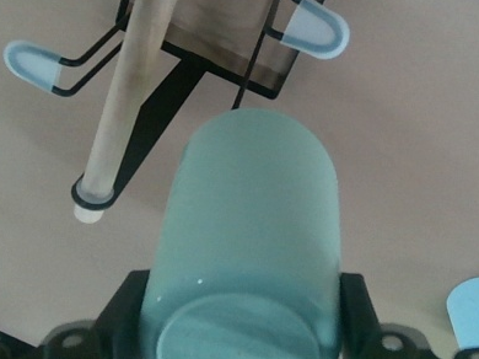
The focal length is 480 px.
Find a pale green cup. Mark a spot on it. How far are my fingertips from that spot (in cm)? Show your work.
Where the fingertips would meet: pixel (249, 295), depth ≈ 16.4 cm
Pale green cup: pixel (241, 330), depth ≈ 12.6 cm
Forward = object depth - fingertip depth = 12.6 - 16.4 = -3.8 cm
Right of the fingertips ≈ 0.0 cm
Down from the fingertips ≈ -0.5 cm
Distance = sqrt(forward^2 + right^2 + down^2) = sqrt((-3.8)^2 + 0.0^2 + (-0.5)^2) = 3.8 cm
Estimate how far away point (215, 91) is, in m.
0.375
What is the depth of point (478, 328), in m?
0.395
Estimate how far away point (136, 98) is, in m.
0.186
